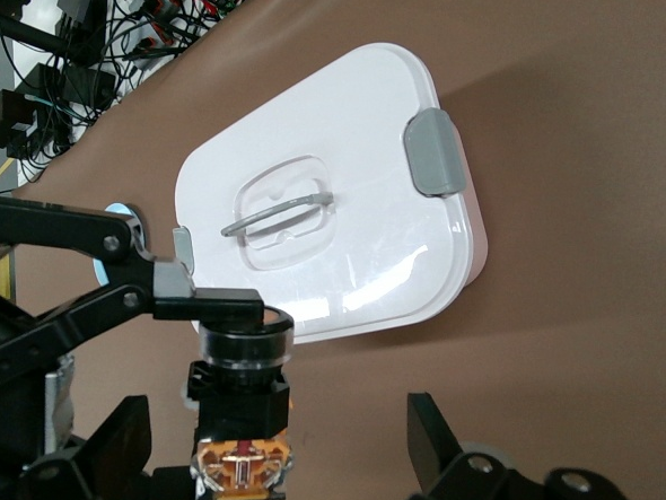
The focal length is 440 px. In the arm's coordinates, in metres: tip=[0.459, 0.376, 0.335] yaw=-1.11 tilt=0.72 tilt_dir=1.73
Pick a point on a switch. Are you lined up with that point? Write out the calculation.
Switch: at (241, 406)
Spot straight below the gripper: (516, 323)
Error right in the picture ≈ -0.052 m
Error up in the picture ≈ -0.018 m
Picture right, in the arm's axes = (cos(yaw), sin(yaw)) = (cos(-1.11), sin(-1.11)) = (0.445, -0.896)
Picture up, in the arm's axes = (-sin(yaw), cos(yaw)) = (0.896, 0.445)
Move = error right × picture right + error up × picture up = -0.052 × (0.445, -0.896) + (-0.018) × (0.896, 0.445) = (-0.039, 0.039) m
Target = tip + move = (0.459, 0.376) + (-0.039, 0.039) = (0.420, 0.415) m
Distance to move = √((-0.039)² + 0.039²) = 0.055 m
Lined up (within 0.02 m)? 0.055 ≥ 0.02, so no
